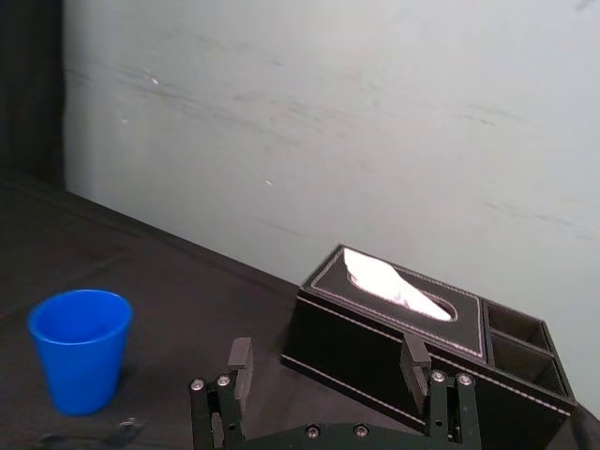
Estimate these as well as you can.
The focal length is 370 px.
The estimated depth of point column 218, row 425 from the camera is 11.6 inches.
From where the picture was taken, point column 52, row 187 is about 25.0 inches away.
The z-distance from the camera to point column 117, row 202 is 38.2 inches.
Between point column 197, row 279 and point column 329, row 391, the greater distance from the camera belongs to point column 197, row 279.
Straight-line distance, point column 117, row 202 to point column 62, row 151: 7.3 inches.
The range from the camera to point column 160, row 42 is 30.7 inches.
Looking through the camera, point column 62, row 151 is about 32.6 inches away.
